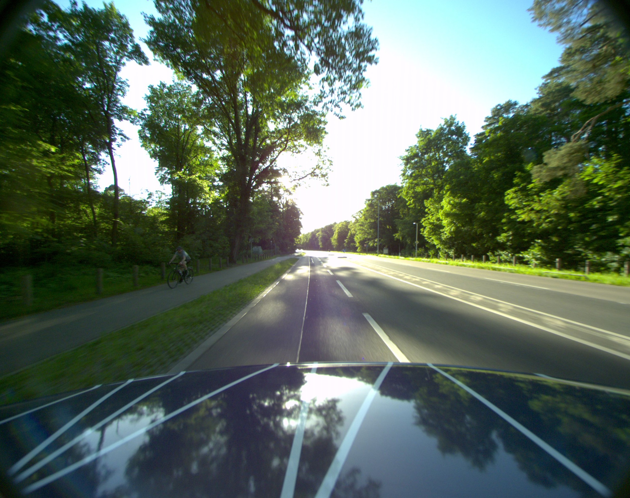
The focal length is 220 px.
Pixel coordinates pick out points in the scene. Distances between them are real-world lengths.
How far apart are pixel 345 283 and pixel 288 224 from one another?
6387cm

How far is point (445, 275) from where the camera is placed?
42.1 feet

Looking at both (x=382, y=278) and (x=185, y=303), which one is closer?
(x=185, y=303)

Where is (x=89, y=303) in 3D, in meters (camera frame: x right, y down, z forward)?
(-6.81, 1.55, 6.63)

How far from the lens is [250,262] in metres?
25.1

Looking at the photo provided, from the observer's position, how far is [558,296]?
23.5 ft

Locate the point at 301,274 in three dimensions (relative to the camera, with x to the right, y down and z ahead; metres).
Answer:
(-0.99, 1.56, 14.92)

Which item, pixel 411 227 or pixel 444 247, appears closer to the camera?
pixel 444 247

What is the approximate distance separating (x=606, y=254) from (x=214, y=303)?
19.1 metres

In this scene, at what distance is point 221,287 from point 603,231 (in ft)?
71.2

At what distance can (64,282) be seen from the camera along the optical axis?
26.7ft

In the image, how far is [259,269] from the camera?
60.2 ft

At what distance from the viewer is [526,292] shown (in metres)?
7.73

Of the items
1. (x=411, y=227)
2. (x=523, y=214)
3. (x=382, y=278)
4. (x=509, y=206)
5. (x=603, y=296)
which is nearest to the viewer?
(x=603, y=296)

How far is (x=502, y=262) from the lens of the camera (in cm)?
1957

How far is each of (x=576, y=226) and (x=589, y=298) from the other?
32.5 ft

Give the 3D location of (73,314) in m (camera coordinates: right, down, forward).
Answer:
(-6.27, 1.62, 5.70)

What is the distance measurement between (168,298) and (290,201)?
221 ft

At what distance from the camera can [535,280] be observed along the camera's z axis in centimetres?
1040

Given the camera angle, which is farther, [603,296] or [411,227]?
[411,227]

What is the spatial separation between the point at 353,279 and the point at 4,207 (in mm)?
12363

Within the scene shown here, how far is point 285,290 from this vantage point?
931 centimetres

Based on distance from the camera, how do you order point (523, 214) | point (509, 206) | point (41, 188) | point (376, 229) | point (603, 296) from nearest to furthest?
1. point (41, 188)
2. point (603, 296)
3. point (523, 214)
4. point (509, 206)
5. point (376, 229)
